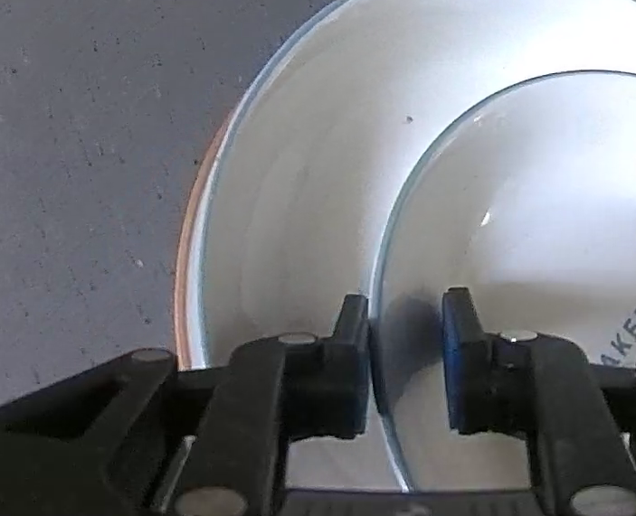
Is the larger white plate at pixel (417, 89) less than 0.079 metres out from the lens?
no
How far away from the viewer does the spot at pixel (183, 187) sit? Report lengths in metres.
0.19
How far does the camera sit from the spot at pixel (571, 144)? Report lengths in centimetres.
18
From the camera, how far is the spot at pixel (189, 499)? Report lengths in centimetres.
7
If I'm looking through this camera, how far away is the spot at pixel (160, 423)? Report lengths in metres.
0.09
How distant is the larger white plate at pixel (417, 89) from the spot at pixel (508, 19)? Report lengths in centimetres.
4
